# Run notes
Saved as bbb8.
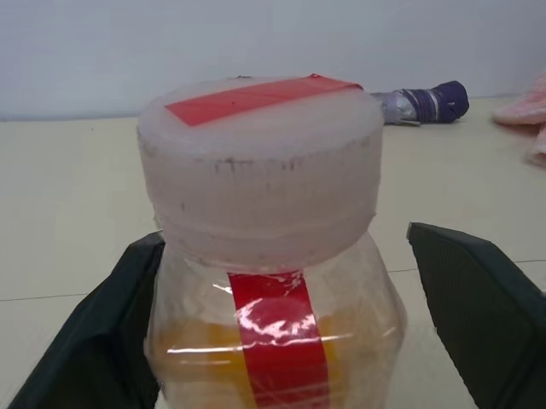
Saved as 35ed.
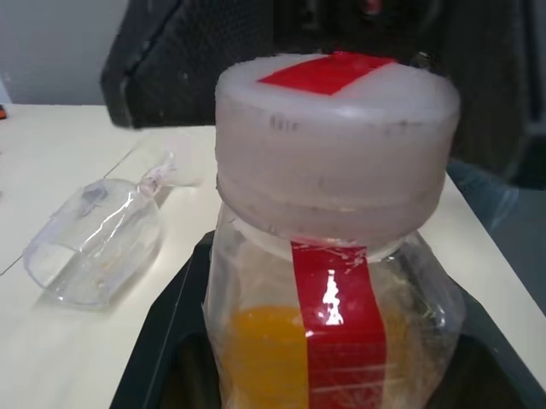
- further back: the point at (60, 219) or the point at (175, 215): The point at (175, 215).
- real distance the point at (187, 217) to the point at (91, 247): 103 millimetres.
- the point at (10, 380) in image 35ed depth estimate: 193 millimetres.
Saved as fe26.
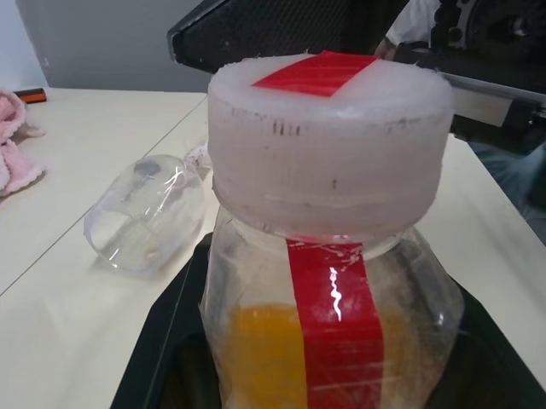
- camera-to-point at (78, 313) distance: 221 millimetres.
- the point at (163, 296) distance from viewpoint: 68 millimetres.
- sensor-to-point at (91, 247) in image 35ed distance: 230 millimetres.
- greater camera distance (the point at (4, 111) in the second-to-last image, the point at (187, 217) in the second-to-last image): The point at (4, 111) in the second-to-last image.
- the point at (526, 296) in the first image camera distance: 61 millimetres.
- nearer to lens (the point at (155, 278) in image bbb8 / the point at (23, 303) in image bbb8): The point at (155, 278) in image bbb8.
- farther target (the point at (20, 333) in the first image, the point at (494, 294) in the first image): The point at (20, 333) in the first image.
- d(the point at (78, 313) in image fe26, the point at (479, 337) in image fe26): 237 millimetres.
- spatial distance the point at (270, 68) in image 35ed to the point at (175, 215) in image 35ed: 282 millimetres.
